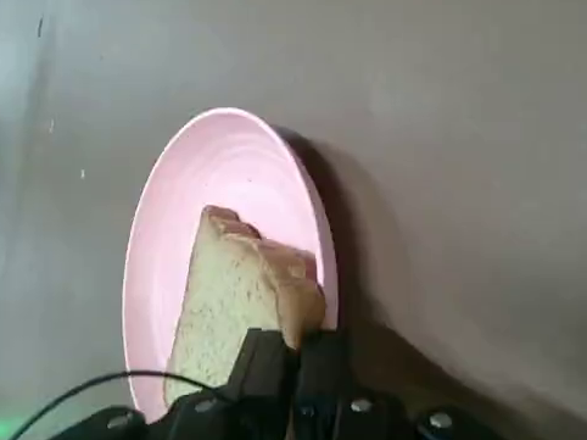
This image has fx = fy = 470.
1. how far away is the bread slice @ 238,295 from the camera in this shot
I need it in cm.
roughly 21.5 centimeters
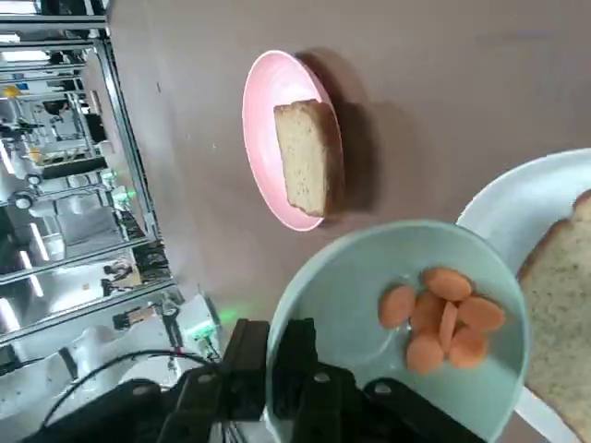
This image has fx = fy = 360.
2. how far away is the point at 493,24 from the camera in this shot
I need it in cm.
roughly 20.4 centimeters
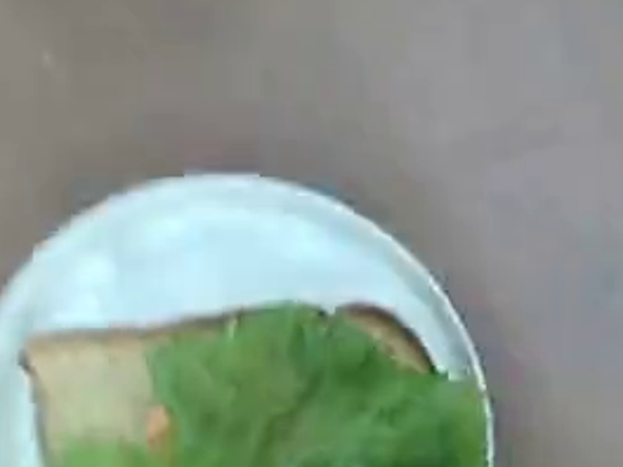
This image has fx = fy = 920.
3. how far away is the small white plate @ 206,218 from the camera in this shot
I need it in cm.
roughly 32.5 centimeters
